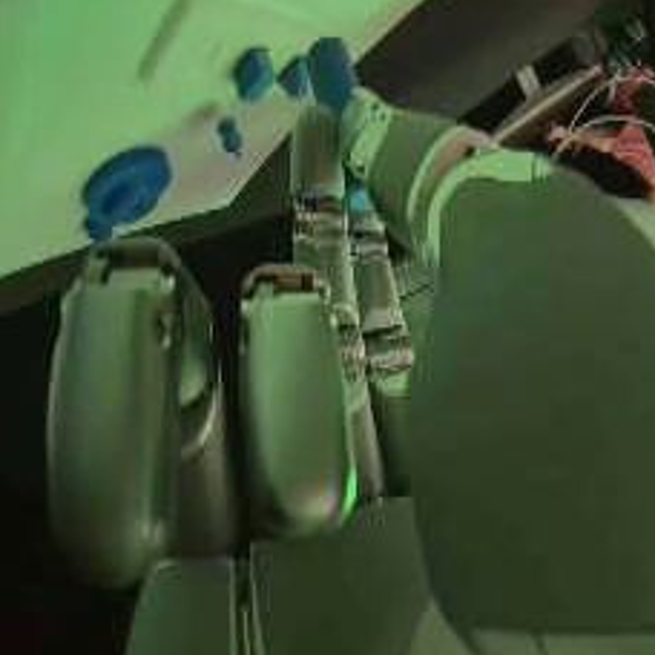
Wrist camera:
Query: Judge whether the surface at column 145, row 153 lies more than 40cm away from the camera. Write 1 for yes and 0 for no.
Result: 0
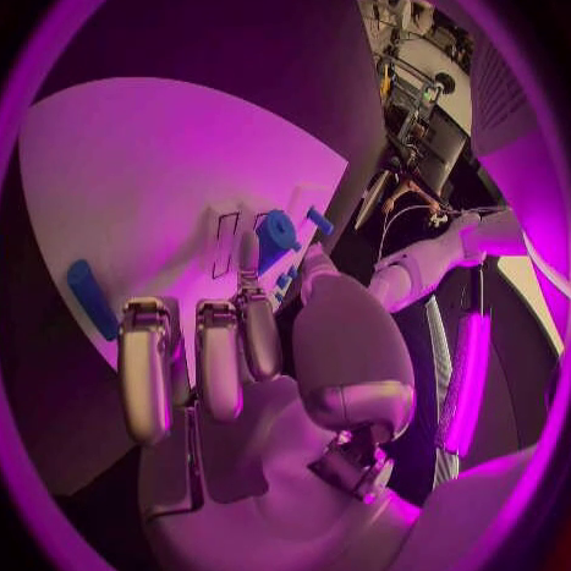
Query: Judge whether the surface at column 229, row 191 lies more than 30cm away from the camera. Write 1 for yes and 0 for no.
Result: 0
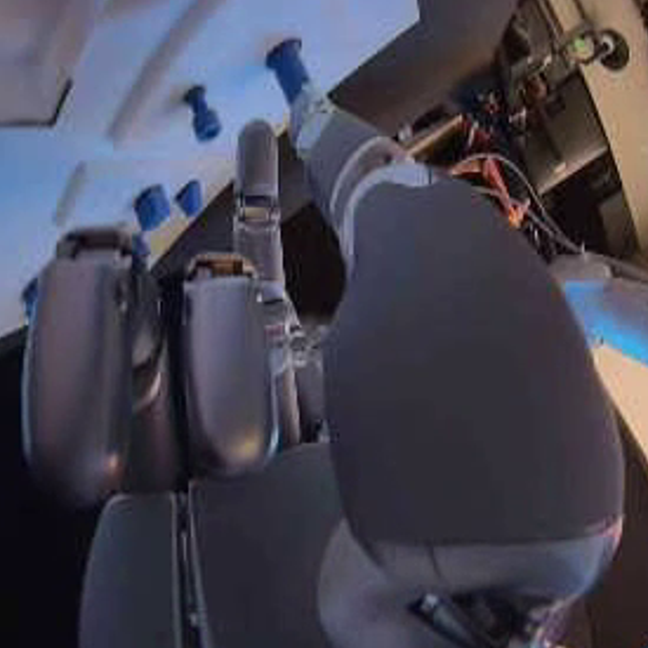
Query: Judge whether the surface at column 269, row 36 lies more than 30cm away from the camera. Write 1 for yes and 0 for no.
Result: 0
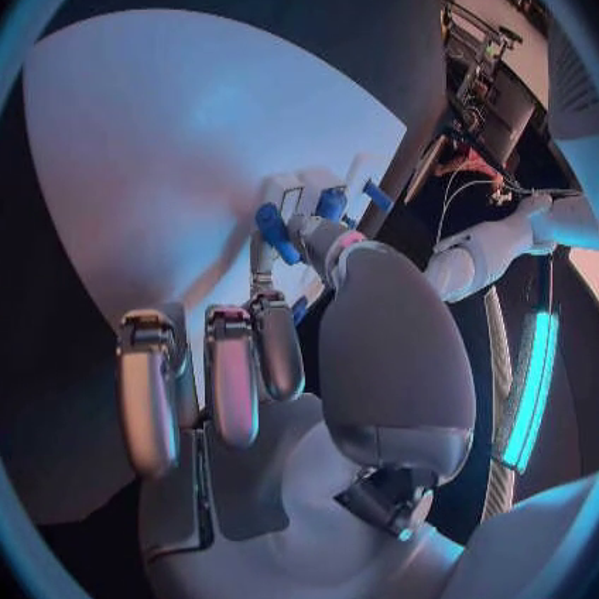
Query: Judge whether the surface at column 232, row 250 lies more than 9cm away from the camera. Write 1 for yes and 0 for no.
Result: 1
